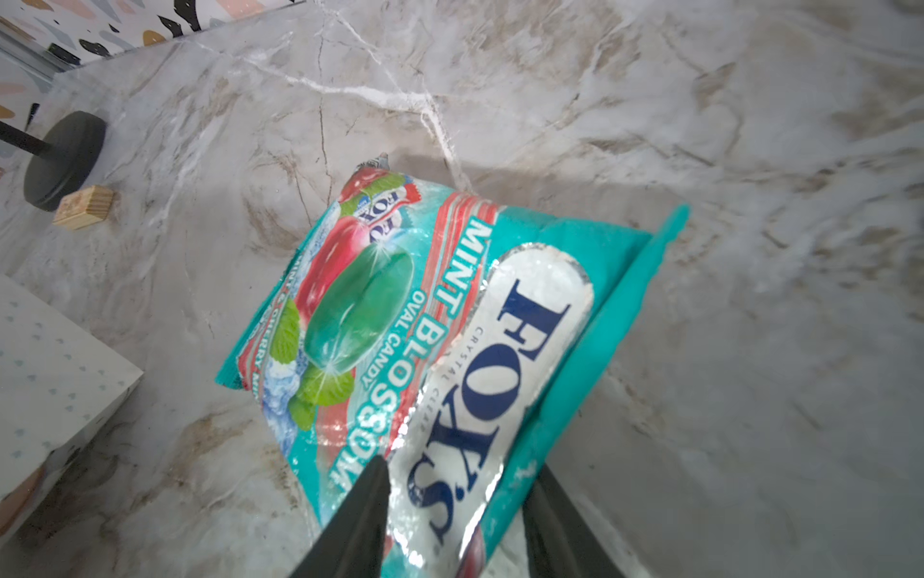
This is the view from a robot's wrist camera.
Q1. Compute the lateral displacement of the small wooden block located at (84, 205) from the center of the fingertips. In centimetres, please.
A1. Left by 33.8 cm

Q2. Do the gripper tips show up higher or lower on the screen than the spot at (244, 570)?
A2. Higher

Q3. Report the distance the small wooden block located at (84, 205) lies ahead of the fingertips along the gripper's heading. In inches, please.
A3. 9.4 in

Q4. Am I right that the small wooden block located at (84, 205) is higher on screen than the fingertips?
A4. Yes

